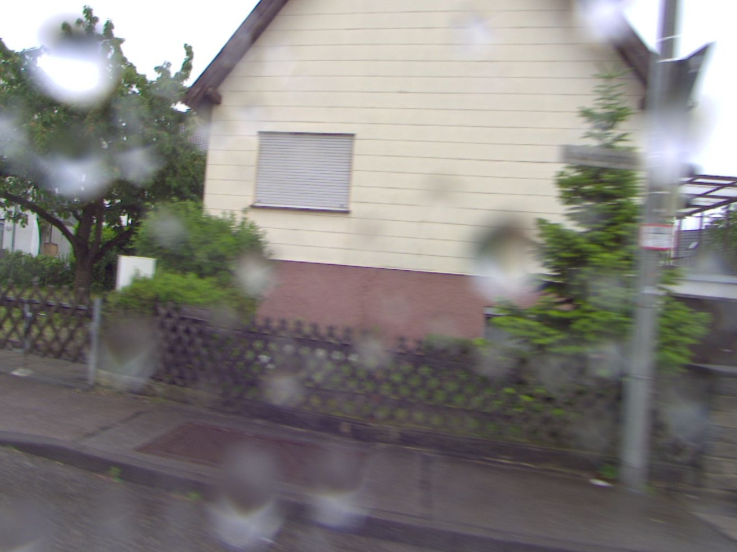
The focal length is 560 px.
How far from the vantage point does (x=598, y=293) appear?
5.90 meters

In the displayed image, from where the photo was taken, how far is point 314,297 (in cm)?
955

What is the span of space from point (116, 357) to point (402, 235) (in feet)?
17.0

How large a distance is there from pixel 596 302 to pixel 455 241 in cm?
376

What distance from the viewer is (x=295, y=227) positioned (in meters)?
9.58

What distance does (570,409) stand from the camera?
6047 mm

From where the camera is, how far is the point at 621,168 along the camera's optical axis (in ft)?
16.2

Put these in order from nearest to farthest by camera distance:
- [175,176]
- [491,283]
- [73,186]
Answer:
[491,283]
[73,186]
[175,176]

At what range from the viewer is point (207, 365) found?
5341 millimetres

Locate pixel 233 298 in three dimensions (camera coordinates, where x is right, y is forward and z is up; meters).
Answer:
(-1.62, 6.51, -0.25)

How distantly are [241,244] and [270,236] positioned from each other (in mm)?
2483

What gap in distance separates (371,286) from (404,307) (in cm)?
63

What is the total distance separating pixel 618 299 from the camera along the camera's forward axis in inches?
216

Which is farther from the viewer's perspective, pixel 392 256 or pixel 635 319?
pixel 392 256

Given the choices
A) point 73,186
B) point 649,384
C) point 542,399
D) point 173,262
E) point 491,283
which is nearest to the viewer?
point 649,384

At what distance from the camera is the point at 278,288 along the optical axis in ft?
31.5

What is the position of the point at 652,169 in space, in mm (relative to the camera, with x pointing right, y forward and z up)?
(2288, 4838, 835)

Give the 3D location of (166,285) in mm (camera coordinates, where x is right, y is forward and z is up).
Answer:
(-2138, 5675, -97)

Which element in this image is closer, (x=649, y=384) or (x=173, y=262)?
(x=649, y=384)

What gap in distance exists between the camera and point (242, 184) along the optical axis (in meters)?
9.74

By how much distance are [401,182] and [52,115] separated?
7502 millimetres

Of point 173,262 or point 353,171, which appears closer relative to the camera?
point 173,262

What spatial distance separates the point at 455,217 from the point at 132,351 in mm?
5606
